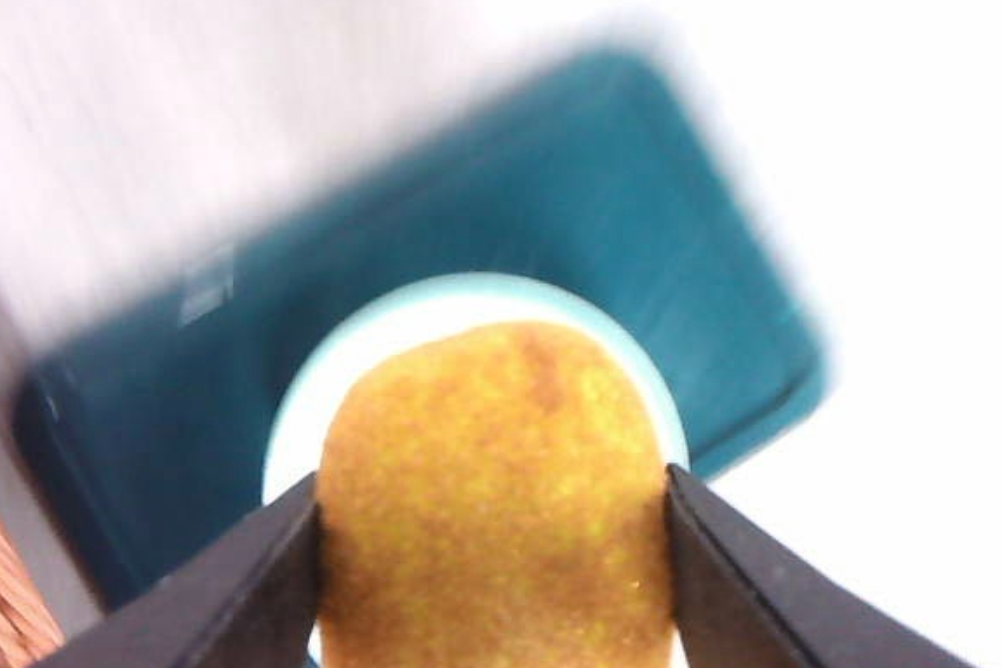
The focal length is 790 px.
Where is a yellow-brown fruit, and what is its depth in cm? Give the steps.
Position in the image: (494, 526)
Edge pixels: (321, 521), (662, 517)
Size in pixels = sqrt((662 - 321)**2 + (521 - 517)**2) = 341 px
Real size ~ 4.8 cm
Depth = focal length * real size / size in pixels = 790 * 4.8 / 341 = 11.1 cm
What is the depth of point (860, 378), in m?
0.31
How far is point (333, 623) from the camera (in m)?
0.11
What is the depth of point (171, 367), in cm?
28.0
